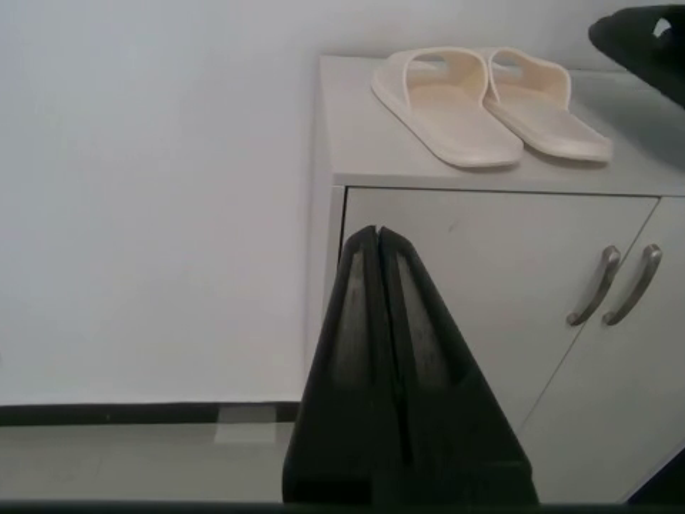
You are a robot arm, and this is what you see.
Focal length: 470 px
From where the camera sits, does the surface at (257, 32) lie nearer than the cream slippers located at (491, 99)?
no
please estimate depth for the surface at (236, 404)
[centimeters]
95.4 centimeters
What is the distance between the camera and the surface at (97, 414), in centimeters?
92.1 centimeters
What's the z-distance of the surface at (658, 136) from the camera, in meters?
0.445 meters
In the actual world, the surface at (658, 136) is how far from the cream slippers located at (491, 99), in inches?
6.8 inches
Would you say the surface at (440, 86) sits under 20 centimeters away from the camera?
no
